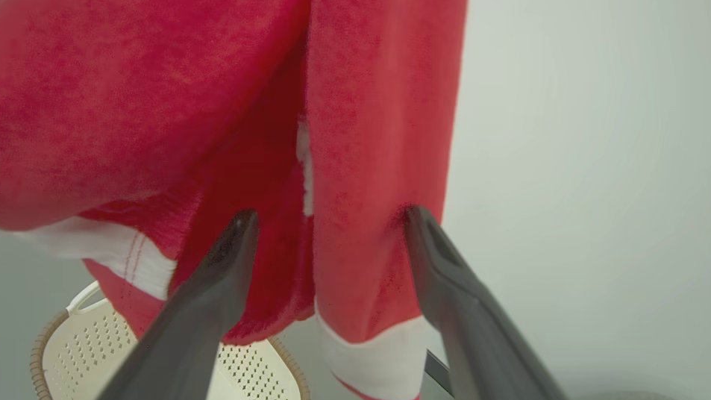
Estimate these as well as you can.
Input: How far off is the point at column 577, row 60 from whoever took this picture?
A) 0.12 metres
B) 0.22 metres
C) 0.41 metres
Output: C) 0.41 metres
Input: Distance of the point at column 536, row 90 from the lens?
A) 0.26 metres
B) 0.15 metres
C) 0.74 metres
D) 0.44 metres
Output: D) 0.44 metres
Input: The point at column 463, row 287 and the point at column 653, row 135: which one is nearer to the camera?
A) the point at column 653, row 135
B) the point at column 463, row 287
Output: B) the point at column 463, row 287
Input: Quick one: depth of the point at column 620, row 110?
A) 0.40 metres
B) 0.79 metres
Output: A) 0.40 metres
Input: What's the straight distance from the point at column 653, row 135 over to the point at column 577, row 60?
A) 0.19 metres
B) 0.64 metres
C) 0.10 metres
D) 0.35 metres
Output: C) 0.10 metres
